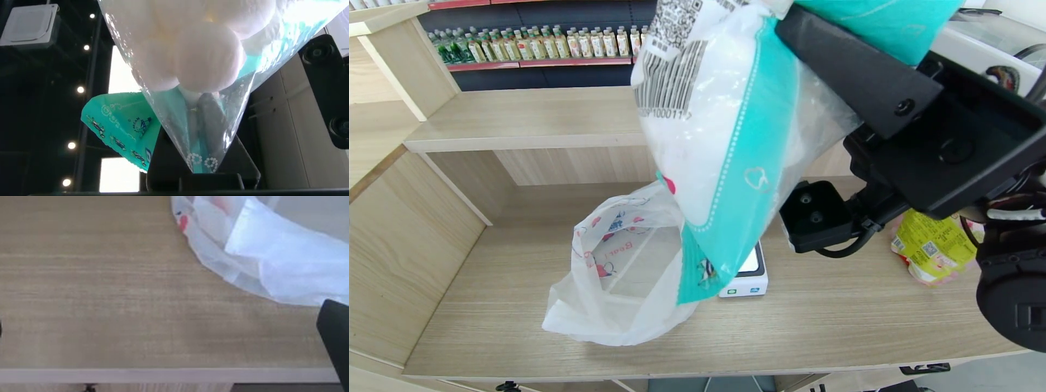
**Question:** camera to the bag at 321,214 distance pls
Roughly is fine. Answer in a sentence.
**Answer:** It's roughly 488 mm from the lens.

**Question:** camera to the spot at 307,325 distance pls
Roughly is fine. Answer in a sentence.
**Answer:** It's roughly 394 mm from the lens.

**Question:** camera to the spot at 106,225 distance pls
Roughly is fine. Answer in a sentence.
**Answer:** It's roughly 446 mm from the lens.

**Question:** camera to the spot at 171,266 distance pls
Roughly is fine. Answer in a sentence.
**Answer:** It's roughly 420 mm from the lens.

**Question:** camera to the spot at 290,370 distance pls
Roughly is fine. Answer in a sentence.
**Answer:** It's roughly 363 mm from the lens.

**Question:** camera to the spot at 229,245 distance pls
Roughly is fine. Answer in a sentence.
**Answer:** It's roughly 318 mm from the lens.

